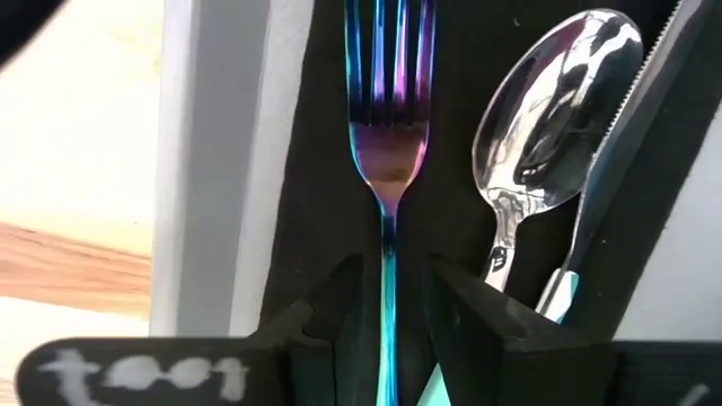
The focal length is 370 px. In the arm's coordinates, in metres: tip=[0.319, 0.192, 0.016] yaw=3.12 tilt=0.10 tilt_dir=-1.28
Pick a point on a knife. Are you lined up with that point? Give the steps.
Knife: at (615, 157)
Spot straight below the gripper: (394, 248)
Gap right in the image ≈ 0.068 m
Gap up in the image ≈ 0.031 m
Image right, in the arm's axes = (cos(yaw), sin(yaw)) = (cos(3.12), sin(3.12)) = (-1.000, 0.022)
Image up, in the arm's axes = (-sin(yaw), cos(yaw)) = (-0.022, -1.000)
Move = gap right * image right + gap up * image up = 0.068 * (-1.000, 0.022) + 0.031 * (-0.022, -1.000) = (-0.069, -0.030) m
Target = tip + move = (0.319, 0.192) + (-0.069, -0.030) = (0.250, 0.162) m
Distance to move = sqrt((-0.069)^2 + (-0.030)^2) = 0.075 m
Lined up (within 0.02 m)? 0.075 >= 0.02, so no
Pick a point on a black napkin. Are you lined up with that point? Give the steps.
Black napkin: at (316, 169)
Spot straight below the gripper: (394, 248)
Gap right in the image ≈ -0.027 m
Gap up in the image ≈ 0.027 m
Image right, in the arm's axes = (cos(yaw), sin(yaw)) = (cos(3.12), sin(3.12)) = (-1.000, 0.022)
Image up, in the arm's axes = (-sin(yaw), cos(yaw)) = (-0.022, -1.000)
Move = gap right * image right + gap up * image up = -0.027 * (-1.000, 0.022) + 0.027 * (-0.022, -1.000) = (0.026, -0.028) m
Target = tip + move = (0.319, 0.192) + (0.026, -0.028) = (0.345, 0.164) m
Distance to move = sqrt(0.026^2 + (-0.028)^2) = 0.038 m
Lined up (within 0.02 m)? 0.038 >= 0.02, so no
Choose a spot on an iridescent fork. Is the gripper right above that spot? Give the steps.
Iridescent fork: at (387, 134)
Spot straight below the gripper: (394, 248)
Gap right in the image ≈ -0.003 m
Gap up in the image ≈ 0.039 m
Image right, in the arm's axes = (cos(yaw), sin(yaw)) = (cos(3.12), sin(3.12)) = (-1.000, 0.022)
Image up, in the arm's axes = (-sin(yaw), cos(yaw)) = (-0.022, -1.000)
Move = gap right * image right + gap up * image up = -0.003 * (-1.000, 0.022) + 0.039 * (-0.022, -1.000) = (0.002, -0.039) m
Target = tip + move = (0.319, 0.192) + (0.002, -0.039) = (0.321, 0.153) m
Distance to move = sqrt(0.002^2 + (-0.039)^2) = 0.039 m
Lined up (within 0.02 m)? 0.039 >= 0.02, so no
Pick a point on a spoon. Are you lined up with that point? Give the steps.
Spoon: at (542, 124)
Spot straight below the gripper: (394, 248)
Gap right in the image ≈ 0.043 m
Gap up in the image ≈ 0.042 m
Image right, in the arm's axes = (cos(yaw), sin(yaw)) = (cos(3.12), sin(3.12)) = (-1.000, 0.022)
Image up, in the arm's axes = (-sin(yaw), cos(yaw)) = (-0.022, -1.000)
Move = gap right * image right + gap up * image up = 0.043 * (-1.000, 0.022) + 0.042 * (-0.022, -1.000) = (-0.044, -0.041) m
Target = tip + move = (0.319, 0.192) + (-0.044, -0.041) = (0.275, 0.151) m
Distance to move = sqrt((-0.044)^2 + (-0.041)^2) = 0.060 m
Lined up (within 0.02 m)? 0.060 >= 0.02, so no
